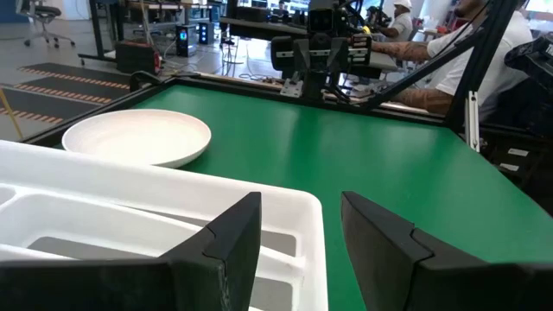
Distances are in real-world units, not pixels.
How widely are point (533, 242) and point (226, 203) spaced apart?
0.389m

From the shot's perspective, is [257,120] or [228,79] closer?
[257,120]

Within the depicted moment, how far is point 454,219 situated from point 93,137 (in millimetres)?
524

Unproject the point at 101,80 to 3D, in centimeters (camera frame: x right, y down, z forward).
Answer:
(-212.2, -92.5, 331.7)

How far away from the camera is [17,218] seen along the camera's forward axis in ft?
0.764

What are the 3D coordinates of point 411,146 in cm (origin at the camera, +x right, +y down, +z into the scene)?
(27.7, -2.4, 58.1)

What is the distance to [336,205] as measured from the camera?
37.5 cm

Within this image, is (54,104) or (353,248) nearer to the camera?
(353,248)

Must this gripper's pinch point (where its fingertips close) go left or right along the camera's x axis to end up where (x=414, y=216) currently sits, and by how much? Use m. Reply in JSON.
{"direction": "right", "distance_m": 0.171}

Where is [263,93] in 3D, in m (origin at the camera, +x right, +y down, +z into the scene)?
(-0.042, -0.170, 0.739)

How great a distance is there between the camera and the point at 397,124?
0.691 metres

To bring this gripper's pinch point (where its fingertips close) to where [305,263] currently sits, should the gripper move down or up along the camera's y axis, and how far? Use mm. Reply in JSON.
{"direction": "down", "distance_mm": 75}

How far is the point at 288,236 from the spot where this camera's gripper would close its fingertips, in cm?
20.9

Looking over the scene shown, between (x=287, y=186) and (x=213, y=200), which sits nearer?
(x=213, y=200)

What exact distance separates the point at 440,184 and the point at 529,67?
47.1 centimetres

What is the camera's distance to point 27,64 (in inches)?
139.06

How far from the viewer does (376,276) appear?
0.077m

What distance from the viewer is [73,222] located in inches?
10.23

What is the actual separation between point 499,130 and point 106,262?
0.878 m

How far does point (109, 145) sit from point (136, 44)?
152.83 inches

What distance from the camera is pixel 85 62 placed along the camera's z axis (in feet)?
12.937

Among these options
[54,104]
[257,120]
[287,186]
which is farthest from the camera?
[54,104]

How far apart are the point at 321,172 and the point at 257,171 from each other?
0.102 metres

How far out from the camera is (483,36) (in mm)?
608

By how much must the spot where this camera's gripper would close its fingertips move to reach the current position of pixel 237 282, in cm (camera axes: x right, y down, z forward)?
(-2.0, 1.1, -4.2)

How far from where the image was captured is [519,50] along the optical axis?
68.0cm

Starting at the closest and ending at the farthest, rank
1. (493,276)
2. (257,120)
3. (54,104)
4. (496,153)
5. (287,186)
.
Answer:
(493,276) → (287,186) → (257,120) → (496,153) → (54,104)
